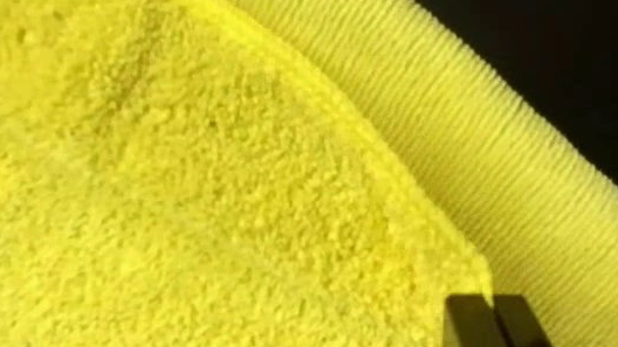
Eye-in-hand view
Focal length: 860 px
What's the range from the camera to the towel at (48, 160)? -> The distance between the lens and the towel at (48, 160) is 22.1cm.
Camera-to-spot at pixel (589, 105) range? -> Seen from the camera, the spot at pixel (589, 105) lies at a depth of 20.0cm.
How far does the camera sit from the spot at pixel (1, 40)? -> From where the picture was taken, the spot at pixel (1, 40) is about 21.7cm away.
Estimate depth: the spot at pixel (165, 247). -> The distance between the camera and the spot at pixel (165, 247) comes out to 22.0cm.
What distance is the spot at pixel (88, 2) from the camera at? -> The photo places the spot at pixel (88, 2) at a depth of 21.0cm.
